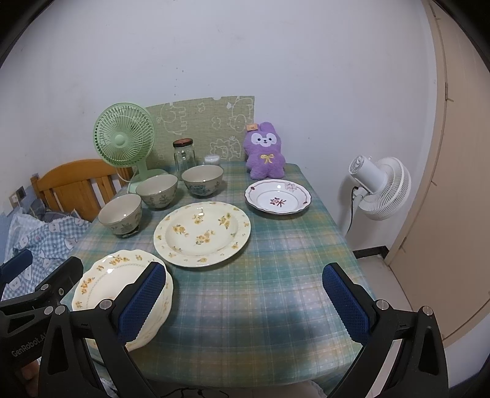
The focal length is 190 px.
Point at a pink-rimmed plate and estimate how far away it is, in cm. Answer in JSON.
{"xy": [276, 197], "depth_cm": 52.8}
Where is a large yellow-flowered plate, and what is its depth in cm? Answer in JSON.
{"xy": [201, 234], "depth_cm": 40.8}
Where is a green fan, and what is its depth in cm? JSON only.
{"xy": [125, 127], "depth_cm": 43.2}
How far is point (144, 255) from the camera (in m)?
0.319
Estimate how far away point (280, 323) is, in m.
0.245
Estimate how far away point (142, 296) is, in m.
0.076
